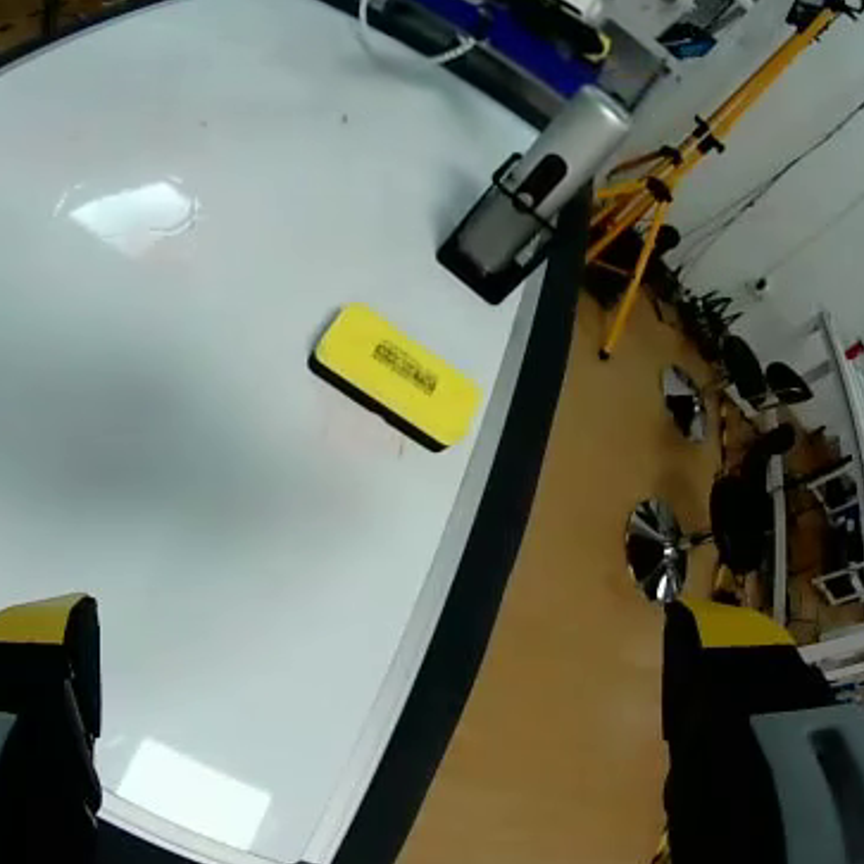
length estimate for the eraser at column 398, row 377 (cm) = 11
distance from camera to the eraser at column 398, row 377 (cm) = 32
